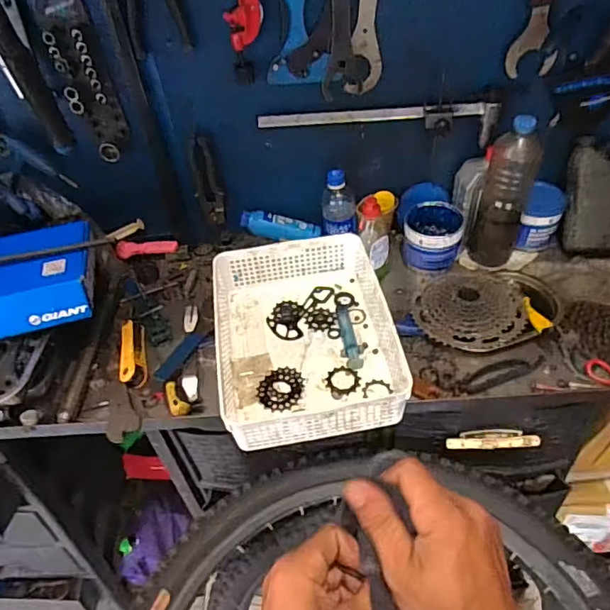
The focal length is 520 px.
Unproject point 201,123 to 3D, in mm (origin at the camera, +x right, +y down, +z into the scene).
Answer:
(-173, -303, 871)

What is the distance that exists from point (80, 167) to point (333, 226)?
17.61 inches

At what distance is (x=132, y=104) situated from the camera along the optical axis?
0.843 m

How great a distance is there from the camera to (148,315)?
910 millimetres

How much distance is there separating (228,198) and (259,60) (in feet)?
0.853

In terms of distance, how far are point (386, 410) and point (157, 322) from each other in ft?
1.434

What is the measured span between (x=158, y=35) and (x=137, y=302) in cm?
43.6

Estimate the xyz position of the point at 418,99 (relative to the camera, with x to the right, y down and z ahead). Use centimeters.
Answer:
(18.4, -33.2, 84.1)

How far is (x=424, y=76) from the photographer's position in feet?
2.687

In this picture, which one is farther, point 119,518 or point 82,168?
point 119,518

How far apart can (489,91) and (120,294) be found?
71.5 centimetres

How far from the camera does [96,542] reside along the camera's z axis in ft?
3.960

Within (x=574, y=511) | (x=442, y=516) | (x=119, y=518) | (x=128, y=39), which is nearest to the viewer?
(x=442, y=516)

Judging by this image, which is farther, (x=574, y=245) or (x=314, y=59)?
(x=574, y=245)

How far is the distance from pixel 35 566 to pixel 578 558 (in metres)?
1.042

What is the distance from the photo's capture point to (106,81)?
0.809 metres

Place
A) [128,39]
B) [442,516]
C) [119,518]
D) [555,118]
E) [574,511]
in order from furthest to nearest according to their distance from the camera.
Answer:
1. [119,518]
2. [574,511]
3. [555,118]
4. [128,39]
5. [442,516]

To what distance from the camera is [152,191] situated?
3.114 feet

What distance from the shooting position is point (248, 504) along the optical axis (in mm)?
799

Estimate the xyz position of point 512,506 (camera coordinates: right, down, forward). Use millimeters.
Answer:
(291, 283, 731)

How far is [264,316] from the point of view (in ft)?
2.814

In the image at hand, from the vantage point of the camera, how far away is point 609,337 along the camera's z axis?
792mm
